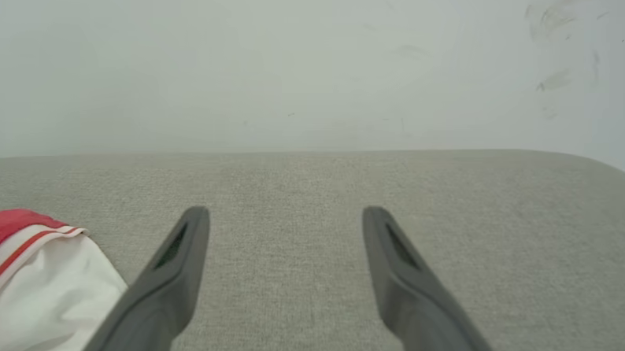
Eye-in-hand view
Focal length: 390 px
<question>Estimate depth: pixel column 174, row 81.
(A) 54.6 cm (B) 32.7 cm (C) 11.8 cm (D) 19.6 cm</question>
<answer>(A) 54.6 cm</answer>
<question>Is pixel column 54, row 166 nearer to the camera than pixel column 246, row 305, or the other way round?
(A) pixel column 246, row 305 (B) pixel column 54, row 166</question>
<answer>(A) pixel column 246, row 305</answer>
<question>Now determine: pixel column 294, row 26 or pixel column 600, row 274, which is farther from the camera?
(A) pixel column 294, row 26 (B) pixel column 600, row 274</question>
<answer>(A) pixel column 294, row 26</answer>
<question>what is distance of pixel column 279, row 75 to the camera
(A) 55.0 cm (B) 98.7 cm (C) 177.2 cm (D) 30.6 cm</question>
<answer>(A) 55.0 cm</answer>
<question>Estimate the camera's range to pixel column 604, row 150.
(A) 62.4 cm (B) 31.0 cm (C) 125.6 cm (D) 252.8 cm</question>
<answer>(A) 62.4 cm</answer>
